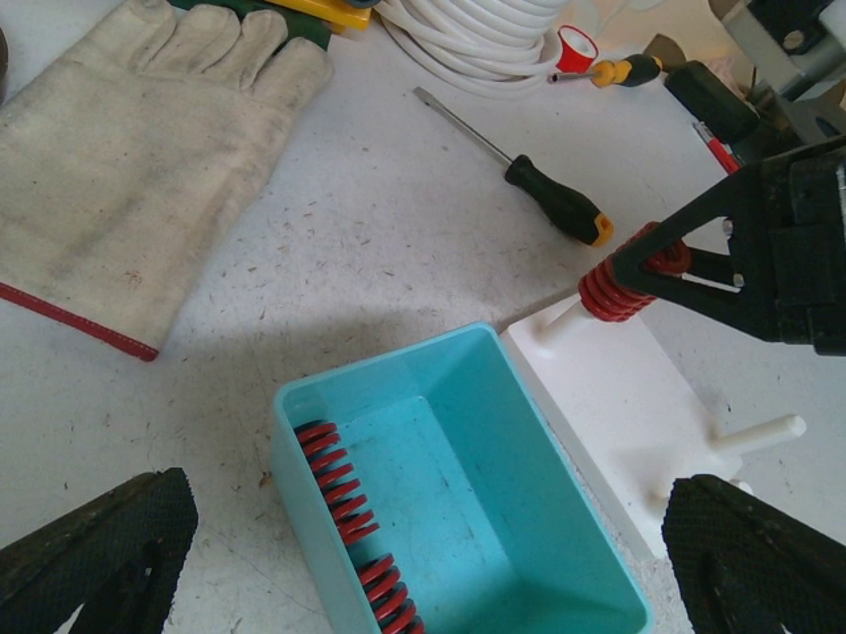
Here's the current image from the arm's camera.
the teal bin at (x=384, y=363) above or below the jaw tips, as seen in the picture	above
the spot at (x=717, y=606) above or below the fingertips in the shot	below
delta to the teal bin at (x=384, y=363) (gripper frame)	2 cm to the left, 4 cm down and 12 cm forward
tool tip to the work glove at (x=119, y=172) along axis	20 cm
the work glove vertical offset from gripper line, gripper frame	3 cm up
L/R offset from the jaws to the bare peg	21 cm to the right
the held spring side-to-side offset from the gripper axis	8 cm to the right
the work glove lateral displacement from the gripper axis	17 cm to the left
